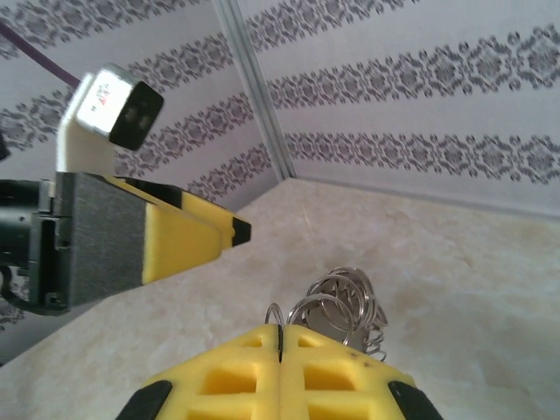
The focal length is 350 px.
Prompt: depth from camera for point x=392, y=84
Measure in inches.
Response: I'd say 22.5 inches.

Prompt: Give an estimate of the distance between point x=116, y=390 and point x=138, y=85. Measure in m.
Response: roughly 0.422 meters

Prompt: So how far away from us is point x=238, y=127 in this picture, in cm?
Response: Maybe 83.6 centimeters.

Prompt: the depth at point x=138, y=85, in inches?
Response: 8.0 inches or so.

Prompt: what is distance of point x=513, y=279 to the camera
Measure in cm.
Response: About 39.8 centimeters from the camera.

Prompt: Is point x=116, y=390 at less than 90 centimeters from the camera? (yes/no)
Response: Yes.

